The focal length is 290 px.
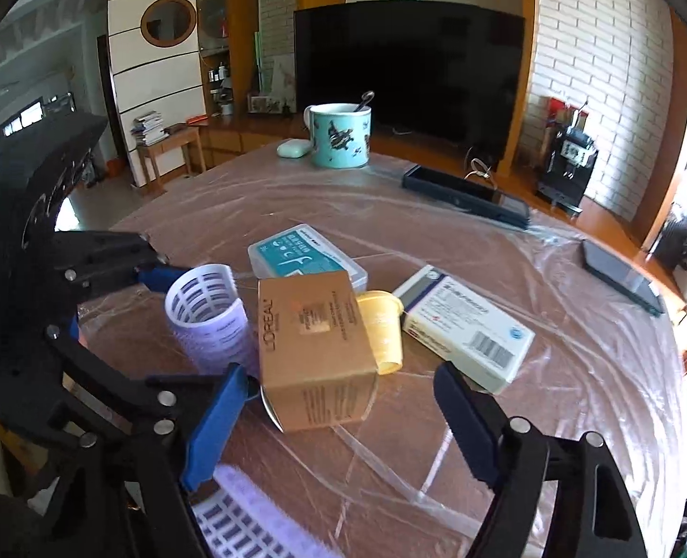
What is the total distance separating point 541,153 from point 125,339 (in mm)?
1759

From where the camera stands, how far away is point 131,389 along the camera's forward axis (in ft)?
0.279

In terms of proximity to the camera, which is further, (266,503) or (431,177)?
(431,177)

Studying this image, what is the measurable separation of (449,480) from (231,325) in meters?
0.130

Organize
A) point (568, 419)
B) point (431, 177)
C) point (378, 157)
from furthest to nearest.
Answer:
point (378, 157) → point (431, 177) → point (568, 419)

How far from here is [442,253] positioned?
0.805ft

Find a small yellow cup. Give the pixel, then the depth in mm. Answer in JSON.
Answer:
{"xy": [380, 325], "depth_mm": 155}

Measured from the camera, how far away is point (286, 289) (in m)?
0.132

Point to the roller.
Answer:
(210, 316)

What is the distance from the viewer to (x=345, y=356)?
0.108m

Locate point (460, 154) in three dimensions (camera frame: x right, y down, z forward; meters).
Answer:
(0.577, -0.620, 1.266)

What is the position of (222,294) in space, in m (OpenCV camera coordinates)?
(-0.057, 0.007, 0.129)

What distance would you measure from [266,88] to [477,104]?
174.9cm

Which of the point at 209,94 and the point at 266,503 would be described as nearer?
the point at 266,503

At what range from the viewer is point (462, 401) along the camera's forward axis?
0.087 m

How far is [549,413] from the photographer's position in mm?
136

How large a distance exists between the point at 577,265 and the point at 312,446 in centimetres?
31.4

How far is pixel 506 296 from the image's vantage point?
0.209 metres

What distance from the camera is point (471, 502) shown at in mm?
104
